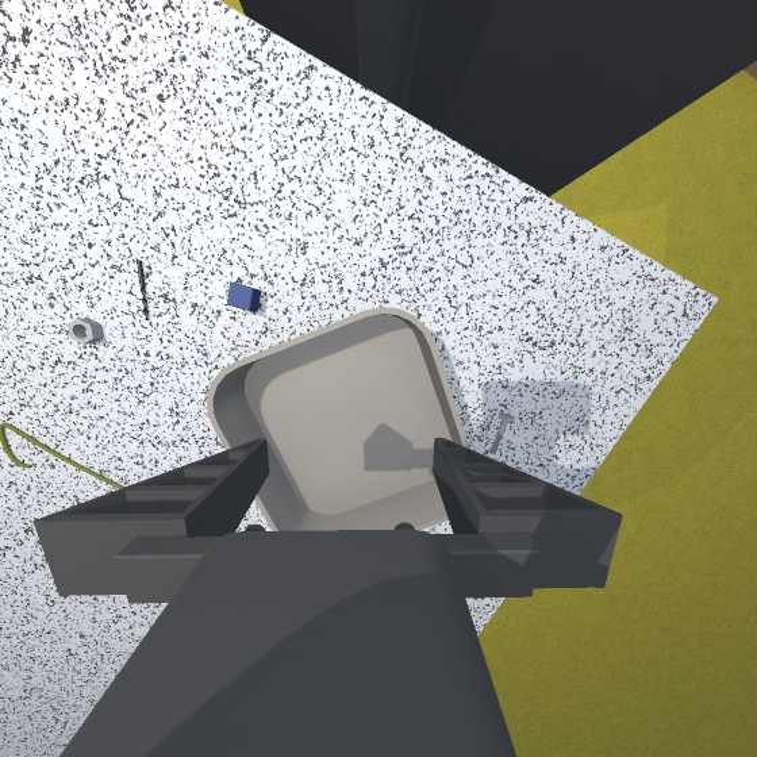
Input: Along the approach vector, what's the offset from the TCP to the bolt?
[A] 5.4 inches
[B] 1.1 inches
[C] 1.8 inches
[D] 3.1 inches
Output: [A]
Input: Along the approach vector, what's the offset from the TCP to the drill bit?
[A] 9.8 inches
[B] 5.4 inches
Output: [B]
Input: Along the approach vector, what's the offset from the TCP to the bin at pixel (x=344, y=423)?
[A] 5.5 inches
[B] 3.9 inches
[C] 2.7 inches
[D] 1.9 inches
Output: [A]
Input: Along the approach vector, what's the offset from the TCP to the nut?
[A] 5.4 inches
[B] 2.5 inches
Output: [A]
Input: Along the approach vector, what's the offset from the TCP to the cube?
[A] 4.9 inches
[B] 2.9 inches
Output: [A]
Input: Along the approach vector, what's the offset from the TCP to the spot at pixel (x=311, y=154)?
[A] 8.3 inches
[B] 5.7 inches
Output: [B]
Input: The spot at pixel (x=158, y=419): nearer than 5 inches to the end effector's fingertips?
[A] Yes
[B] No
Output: [B]
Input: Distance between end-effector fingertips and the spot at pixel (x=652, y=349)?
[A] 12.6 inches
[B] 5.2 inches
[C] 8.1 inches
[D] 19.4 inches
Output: [A]
